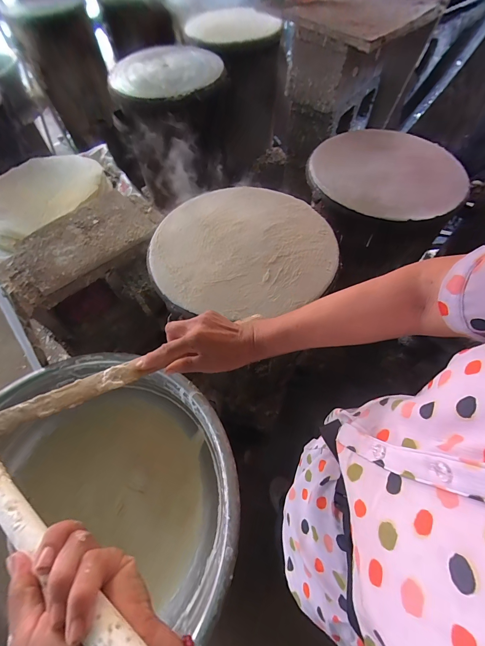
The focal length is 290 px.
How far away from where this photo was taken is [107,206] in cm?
74.4

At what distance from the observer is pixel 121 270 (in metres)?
0.83

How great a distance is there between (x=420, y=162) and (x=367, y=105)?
646 millimetres

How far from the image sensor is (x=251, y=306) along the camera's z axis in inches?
20.49

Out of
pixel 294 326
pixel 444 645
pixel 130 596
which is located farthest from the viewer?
pixel 294 326

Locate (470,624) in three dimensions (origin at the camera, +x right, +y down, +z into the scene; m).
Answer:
(0.113, 0.150, 0.144)

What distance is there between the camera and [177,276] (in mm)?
558

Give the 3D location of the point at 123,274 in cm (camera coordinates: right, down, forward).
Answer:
(-34.0, -13.8, 83.2)

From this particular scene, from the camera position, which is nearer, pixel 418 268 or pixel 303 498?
pixel 418 268

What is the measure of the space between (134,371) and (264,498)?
97.1 centimetres

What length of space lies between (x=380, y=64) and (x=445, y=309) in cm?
112.9

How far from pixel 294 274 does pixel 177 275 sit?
0.739 feet

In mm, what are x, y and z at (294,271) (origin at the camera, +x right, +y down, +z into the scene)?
(100, -100, 561)

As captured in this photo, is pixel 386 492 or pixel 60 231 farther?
pixel 60 231

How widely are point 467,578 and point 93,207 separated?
2.900ft

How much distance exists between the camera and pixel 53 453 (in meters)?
0.68

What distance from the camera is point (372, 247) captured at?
74.0 cm

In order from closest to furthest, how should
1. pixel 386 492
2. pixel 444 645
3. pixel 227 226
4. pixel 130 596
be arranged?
pixel 444 645
pixel 130 596
pixel 386 492
pixel 227 226

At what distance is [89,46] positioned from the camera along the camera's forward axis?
4.746 feet

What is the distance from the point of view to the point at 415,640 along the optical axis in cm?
16.2

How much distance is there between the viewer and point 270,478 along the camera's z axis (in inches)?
43.59

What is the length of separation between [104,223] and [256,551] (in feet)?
3.81

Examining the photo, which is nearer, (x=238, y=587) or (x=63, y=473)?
(x=63, y=473)
